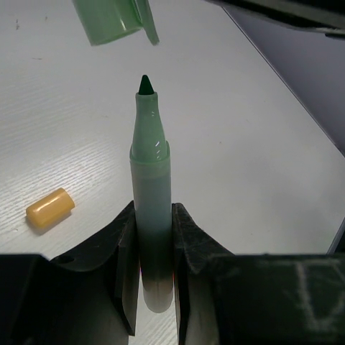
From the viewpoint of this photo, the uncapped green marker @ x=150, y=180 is 10.3cm away.
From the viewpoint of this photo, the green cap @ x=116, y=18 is 7.1cm away.
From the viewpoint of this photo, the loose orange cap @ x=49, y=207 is 25.9cm away.
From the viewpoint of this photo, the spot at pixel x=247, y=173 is 43.5cm away.
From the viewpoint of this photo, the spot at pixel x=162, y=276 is 4.3cm away.
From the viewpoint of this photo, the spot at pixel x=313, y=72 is 63.9cm away.
